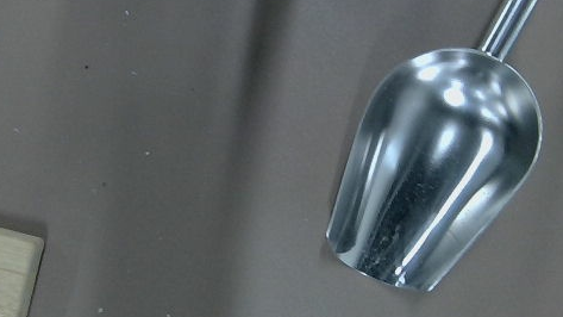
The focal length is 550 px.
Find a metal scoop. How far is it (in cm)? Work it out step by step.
Location: (445, 144)
Opposite edges: (427, 54), (540, 144)
Size in the image = sqrt((540 - 427)**2 + (144 - 54)**2) = 144 px
True size ~ 8.1 cm
Depth = focal length * true size / size in the image = 550 * 8.1 / 144 = 30.9 cm
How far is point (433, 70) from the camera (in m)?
0.311
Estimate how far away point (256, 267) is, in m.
0.350
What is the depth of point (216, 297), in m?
0.350
